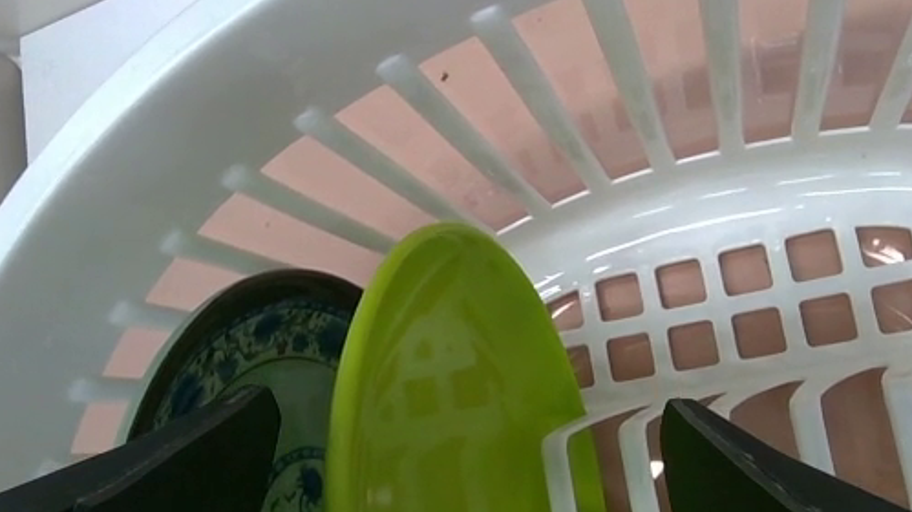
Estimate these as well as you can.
Question: From what you can see on screen, is the white grid insert at (786, 251) up or down from the lime green plate at (466, 505)?
Answer: up

Question: The lime green plate at (466, 505) stays put; if you carried the white grid insert at (786, 251) there, would you move it right or left across the image?
Answer: left

